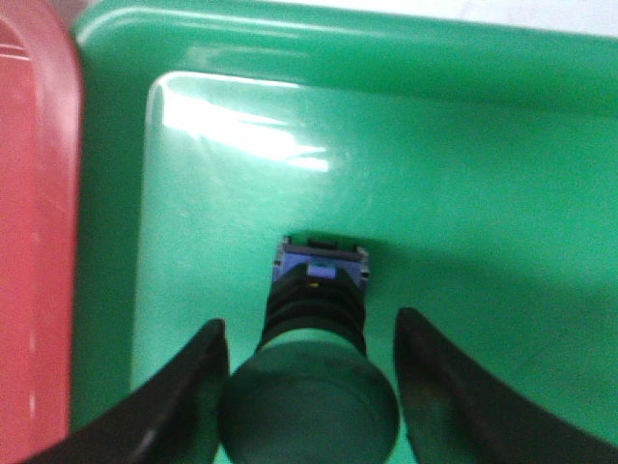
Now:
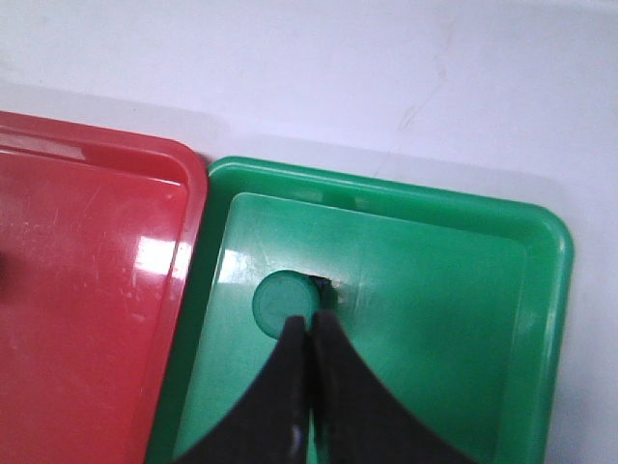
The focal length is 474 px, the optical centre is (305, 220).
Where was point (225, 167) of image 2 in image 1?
[112, 21]
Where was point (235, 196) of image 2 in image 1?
[154, 83]
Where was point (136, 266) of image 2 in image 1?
out of view
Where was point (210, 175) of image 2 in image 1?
[83, 41]
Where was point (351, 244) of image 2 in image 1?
[417, 166]
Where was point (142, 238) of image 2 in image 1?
out of view
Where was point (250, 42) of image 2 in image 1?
out of view
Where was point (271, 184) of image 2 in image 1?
[231, 50]
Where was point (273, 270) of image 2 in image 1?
[261, 231]
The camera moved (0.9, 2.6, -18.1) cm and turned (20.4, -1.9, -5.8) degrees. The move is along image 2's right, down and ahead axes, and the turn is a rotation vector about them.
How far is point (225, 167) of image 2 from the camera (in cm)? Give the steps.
In image 1: (112, 21)
Lens distortion: small
Without the rotation = (112, 21) rotated by (-20.4, 1.9, 5.8) degrees = (156, 186)
Shift in x = 156 − 225 = -69 px
Pixels from centre = 156 − 305 = -149 px
Depth = (focal length × move right − pixels from centre × move ahead) ÷ shift = (474 × 0.9 − (-149) × (-18.1)) ÷ (-69) = (426.6 − 2696.9) ÷ (-69) = -2270.3 ÷ (-69) = 32.9 cm
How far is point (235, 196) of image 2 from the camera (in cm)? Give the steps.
In image 1: (154, 83)
Lens distortion: small
Without the rotation = (154, 83) rotated by (-20.4, 1.9, 5.8) degrees = (183, 243)
Shift in x = 183 − 235 = -52 px
Pixels from centre = 183 − 305 = -122 px
Depth = (focal length × move right − pixels from centre × move ahead) ÷ shift = (474 × 0.9 − (-122) × (-18.1)) ÷ (-52) = (426.6 − 2208.2) ÷ (-52) = -1781.6 ÷ (-52) = 34.3 cm
